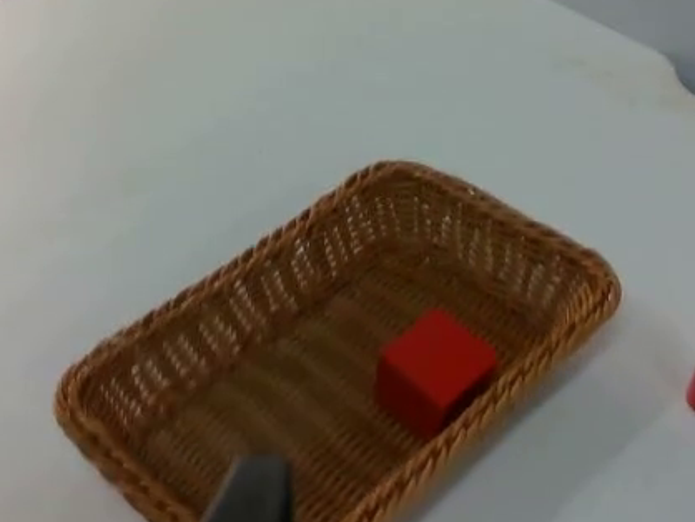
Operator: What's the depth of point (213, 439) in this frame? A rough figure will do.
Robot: approx. 0.58 meters
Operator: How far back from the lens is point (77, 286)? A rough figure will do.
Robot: approx. 0.68 meters
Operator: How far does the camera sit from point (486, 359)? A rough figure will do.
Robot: approx. 0.55 meters
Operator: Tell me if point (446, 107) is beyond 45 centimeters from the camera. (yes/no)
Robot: yes
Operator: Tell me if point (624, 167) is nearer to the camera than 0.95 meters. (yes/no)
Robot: yes
